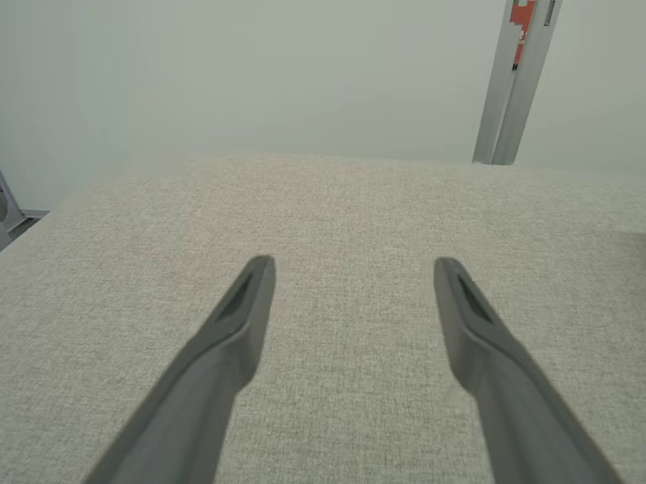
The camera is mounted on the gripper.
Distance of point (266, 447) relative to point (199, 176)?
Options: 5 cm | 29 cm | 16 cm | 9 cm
29 cm
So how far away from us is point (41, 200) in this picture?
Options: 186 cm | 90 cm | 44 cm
90 cm
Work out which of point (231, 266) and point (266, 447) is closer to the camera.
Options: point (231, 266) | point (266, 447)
point (266, 447)
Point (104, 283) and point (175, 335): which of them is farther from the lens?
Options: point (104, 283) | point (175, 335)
point (104, 283)
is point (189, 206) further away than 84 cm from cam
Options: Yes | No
No
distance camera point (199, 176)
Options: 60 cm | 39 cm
39 cm
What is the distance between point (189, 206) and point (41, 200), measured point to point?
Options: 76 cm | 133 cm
76 cm
